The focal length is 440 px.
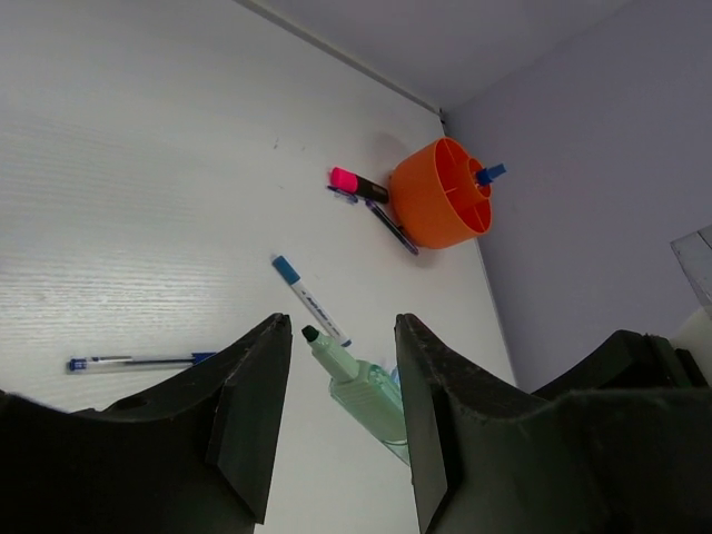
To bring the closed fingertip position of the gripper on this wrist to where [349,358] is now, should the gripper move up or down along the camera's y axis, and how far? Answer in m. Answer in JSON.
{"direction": "down", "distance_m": 0.019}

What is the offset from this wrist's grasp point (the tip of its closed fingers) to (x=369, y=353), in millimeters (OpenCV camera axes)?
(18, 76, 355)

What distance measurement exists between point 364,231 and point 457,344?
0.23 meters

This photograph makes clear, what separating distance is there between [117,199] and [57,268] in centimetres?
7.3

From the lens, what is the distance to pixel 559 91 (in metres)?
0.79

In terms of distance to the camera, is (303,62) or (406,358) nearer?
(406,358)

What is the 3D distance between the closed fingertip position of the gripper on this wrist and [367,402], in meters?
0.06

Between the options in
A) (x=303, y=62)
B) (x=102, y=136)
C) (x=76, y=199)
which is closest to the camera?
(x=76, y=199)

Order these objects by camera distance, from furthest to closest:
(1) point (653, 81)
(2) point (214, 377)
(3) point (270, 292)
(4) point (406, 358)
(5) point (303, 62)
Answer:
1. (1) point (653, 81)
2. (5) point (303, 62)
3. (3) point (270, 292)
4. (4) point (406, 358)
5. (2) point (214, 377)

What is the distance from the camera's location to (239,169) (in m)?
0.44

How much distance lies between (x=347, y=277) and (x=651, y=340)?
0.36 m

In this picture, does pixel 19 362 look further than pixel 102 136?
No

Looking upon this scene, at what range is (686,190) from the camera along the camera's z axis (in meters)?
0.66

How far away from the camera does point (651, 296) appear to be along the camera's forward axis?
2.261 ft

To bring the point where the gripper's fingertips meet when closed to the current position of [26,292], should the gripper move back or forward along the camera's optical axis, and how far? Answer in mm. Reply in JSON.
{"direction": "forward", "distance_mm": 128}

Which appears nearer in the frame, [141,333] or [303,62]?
[141,333]

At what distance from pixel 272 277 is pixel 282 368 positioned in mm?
308

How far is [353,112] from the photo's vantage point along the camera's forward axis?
0.64 meters

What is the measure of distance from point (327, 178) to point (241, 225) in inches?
6.31

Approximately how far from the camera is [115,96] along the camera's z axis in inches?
14.42

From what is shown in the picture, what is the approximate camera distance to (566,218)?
777 millimetres

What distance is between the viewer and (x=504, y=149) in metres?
0.86

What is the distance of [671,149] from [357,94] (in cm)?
50.0

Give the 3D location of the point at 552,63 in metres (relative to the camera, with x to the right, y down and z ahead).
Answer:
(0.359, -0.389, 0.800)

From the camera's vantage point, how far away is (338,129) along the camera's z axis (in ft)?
1.97

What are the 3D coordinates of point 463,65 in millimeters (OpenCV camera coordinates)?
(192, -384, 798)

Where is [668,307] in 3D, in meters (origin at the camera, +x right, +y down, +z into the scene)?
(0.483, 0.053, 0.673)
